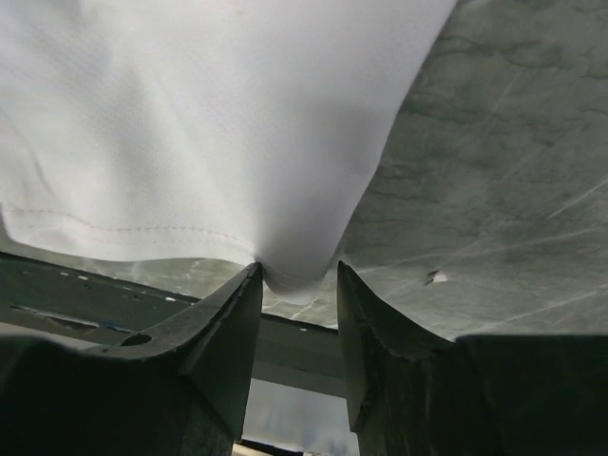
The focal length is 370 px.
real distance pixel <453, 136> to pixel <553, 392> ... 8 cm
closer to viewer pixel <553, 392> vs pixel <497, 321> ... pixel <553, 392>
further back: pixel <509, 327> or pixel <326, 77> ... pixel <509, 327>
